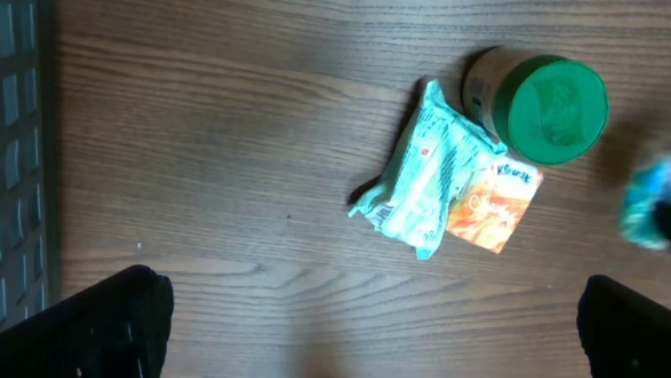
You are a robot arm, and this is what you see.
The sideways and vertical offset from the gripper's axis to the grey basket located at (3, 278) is 20.1 cm to the left and 9.9 cm down.
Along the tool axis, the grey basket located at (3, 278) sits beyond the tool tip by 10.5 cm.
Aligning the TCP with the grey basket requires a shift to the left.
